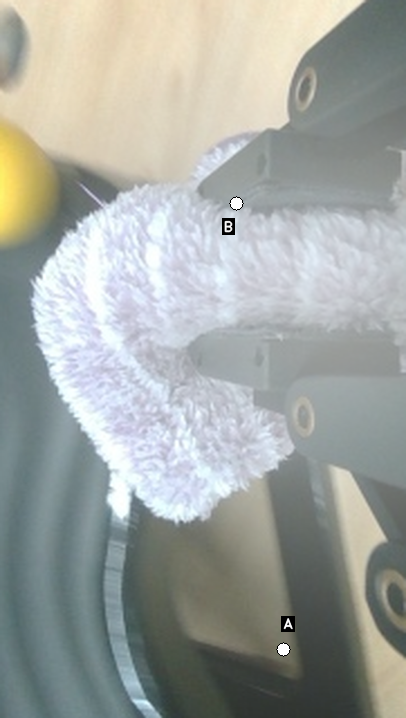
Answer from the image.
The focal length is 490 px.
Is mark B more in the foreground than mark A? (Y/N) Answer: Y
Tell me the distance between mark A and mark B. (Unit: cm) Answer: About 23.6 cm.
